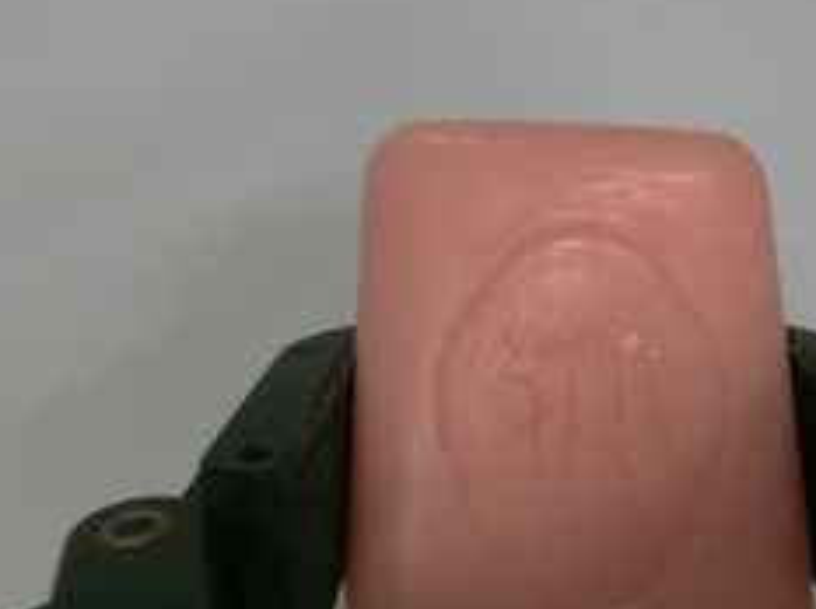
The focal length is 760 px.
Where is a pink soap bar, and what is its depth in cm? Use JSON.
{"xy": [583, 582], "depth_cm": 7.8}
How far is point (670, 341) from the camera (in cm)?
8.4
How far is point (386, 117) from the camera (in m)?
0.17
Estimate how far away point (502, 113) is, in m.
0.18
